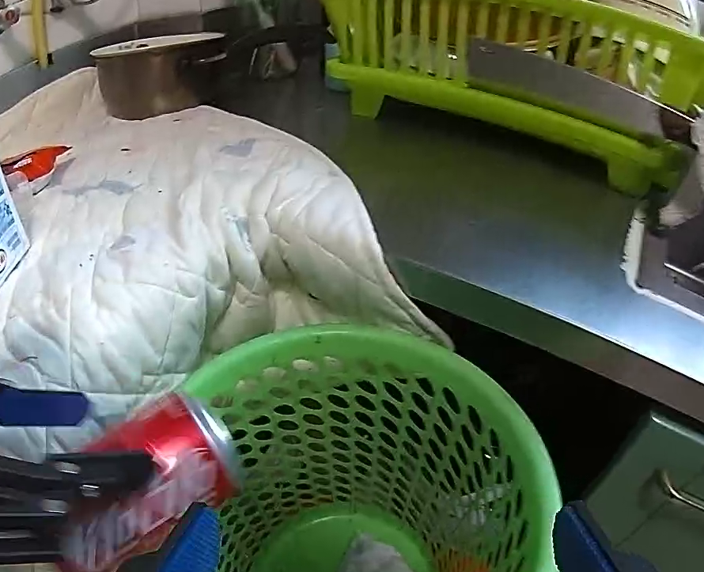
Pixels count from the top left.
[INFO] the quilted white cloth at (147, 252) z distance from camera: 322mm
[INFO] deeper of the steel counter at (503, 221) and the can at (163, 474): The steel counter
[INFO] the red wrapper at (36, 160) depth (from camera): 406mm
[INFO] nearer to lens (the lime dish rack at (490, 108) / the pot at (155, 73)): The lime dish rack
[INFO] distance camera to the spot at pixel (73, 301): 288mm
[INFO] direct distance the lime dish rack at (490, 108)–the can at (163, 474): 415mm
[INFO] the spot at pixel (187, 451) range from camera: 206mm
